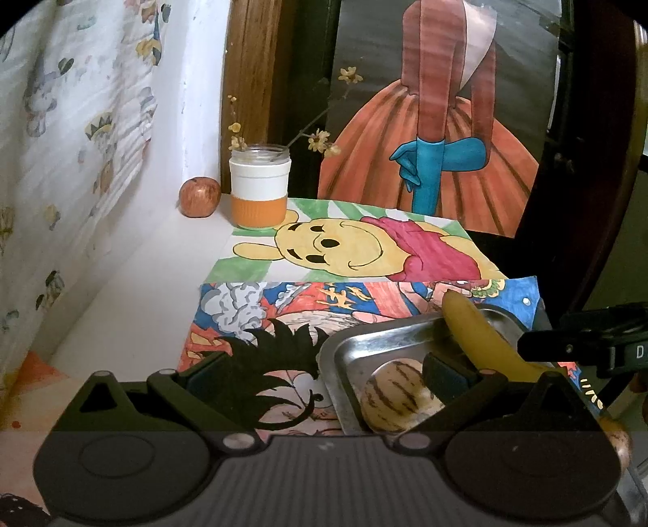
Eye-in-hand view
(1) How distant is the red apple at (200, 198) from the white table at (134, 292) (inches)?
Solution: 7.5
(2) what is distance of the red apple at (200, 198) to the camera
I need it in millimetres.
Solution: 393
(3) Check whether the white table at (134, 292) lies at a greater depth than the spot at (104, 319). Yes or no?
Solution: Yes
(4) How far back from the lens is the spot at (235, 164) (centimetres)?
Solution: 35.1
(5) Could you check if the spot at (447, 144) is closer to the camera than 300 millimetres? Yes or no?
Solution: No
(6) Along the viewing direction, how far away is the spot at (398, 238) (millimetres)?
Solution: 426
